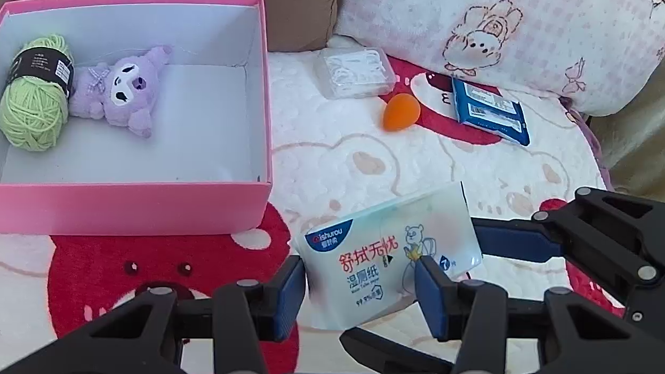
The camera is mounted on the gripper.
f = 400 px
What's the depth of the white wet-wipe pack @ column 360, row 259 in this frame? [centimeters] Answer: The white wet-wipe pack @ column 360, row 259 sits about 14.8 centimeters away.
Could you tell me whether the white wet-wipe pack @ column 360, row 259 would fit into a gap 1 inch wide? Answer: no
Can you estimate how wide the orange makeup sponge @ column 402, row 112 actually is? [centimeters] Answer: Close to 4.5 centimeters.
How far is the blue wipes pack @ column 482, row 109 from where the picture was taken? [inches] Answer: Depth: 20.6 inches.
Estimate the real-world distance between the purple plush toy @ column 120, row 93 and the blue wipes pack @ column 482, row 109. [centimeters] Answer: Best guess: 44.4 centimeters.
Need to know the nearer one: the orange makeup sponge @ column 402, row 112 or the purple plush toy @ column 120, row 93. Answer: The purple plush toy is closer.
